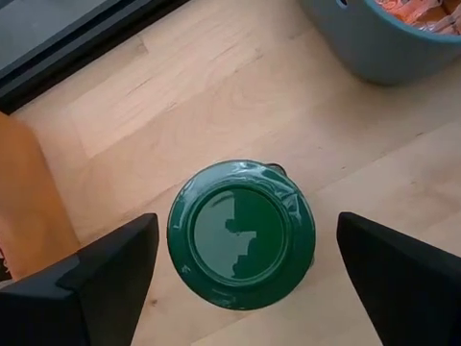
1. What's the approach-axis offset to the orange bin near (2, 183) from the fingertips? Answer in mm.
Approx. 64 millimetres.
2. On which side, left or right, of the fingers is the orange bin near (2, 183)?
Left.
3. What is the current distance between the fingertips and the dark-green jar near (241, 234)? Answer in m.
Approx. 0.019 metres.
